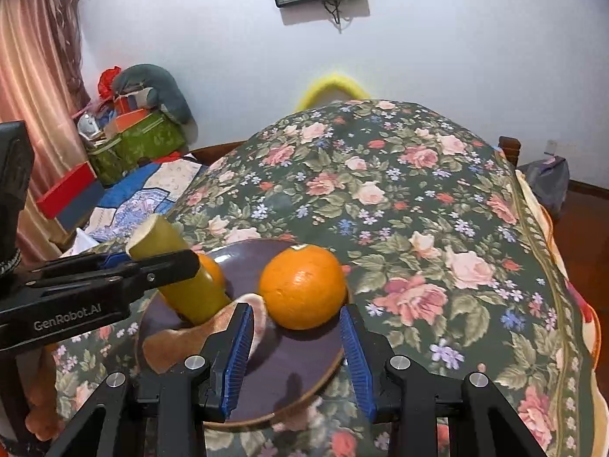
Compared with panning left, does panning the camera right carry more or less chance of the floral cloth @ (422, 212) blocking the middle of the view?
More
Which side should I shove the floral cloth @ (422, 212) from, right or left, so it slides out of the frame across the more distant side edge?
Right
